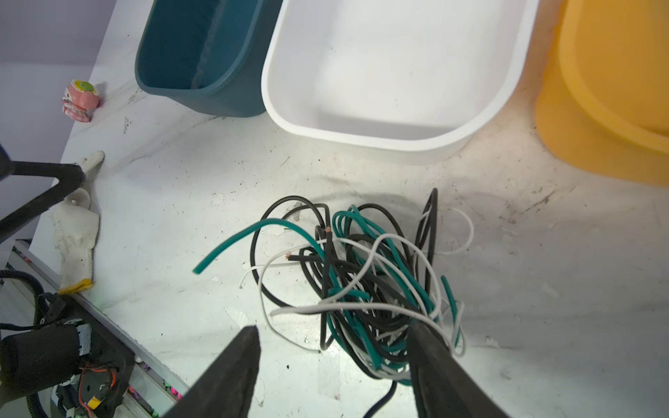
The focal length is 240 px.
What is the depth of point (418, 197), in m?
0.184
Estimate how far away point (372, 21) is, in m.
0.223
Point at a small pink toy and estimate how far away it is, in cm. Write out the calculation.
Pixel: (80, 100)
Edges: (70, 117), (90, 83)
Apparent size = sqrt((90 - 70)**2 + (117 - 83)**2) = 39 px
Real size ~ 6.2 cm
Distance from the camera = focal length * real size / apparent size = 240 * 6.2 / 39 = 38.2 cm
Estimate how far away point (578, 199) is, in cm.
14.8
